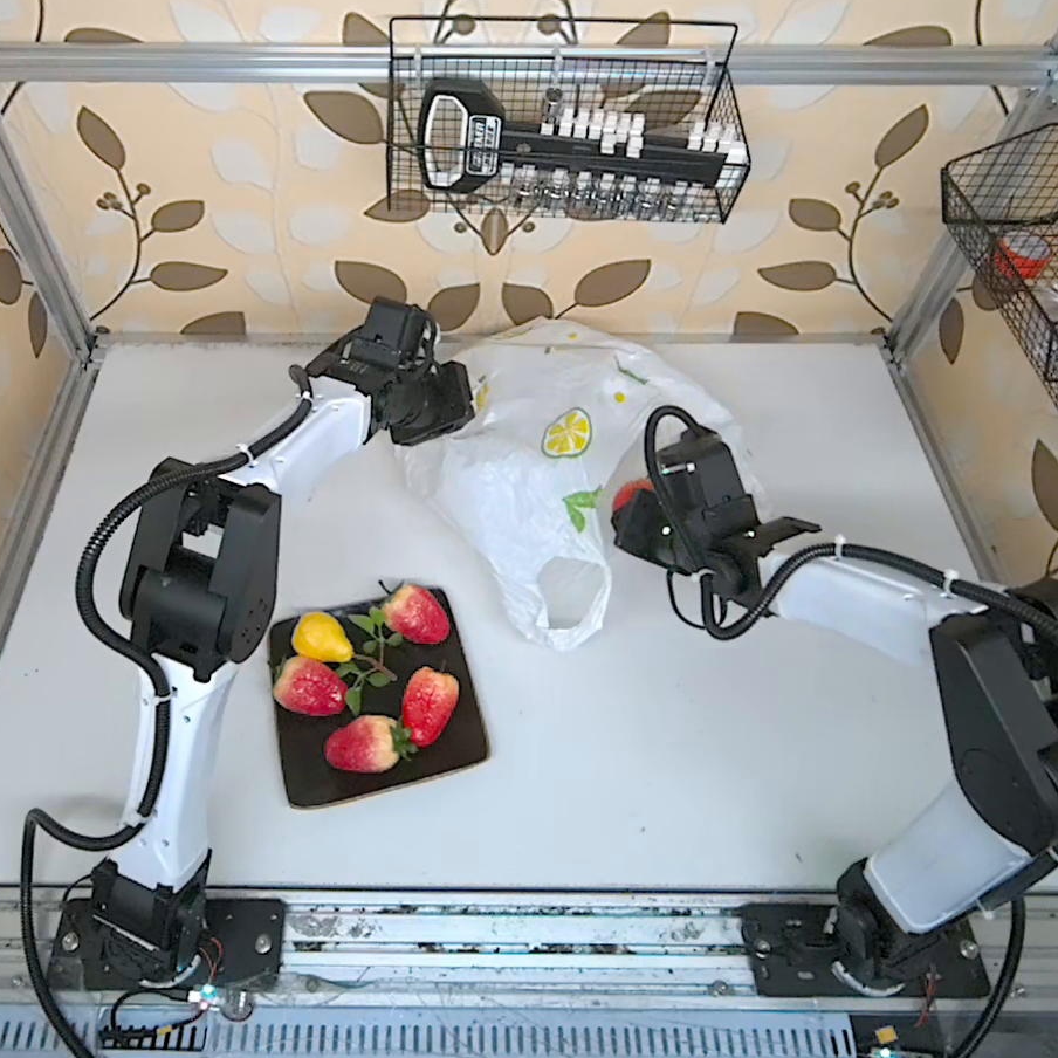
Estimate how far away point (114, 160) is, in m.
1.058
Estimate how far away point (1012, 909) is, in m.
0.701
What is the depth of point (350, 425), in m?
0.725
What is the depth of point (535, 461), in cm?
90.2
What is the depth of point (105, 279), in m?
1.202
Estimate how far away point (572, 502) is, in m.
0.894
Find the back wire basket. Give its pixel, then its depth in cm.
(499, 136), 85.2 cm
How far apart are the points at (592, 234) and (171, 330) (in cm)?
62.4
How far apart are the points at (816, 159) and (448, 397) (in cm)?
54.9
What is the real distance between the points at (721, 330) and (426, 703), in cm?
72.0
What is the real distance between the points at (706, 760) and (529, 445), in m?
0.364
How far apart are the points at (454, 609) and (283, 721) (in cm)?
21.9
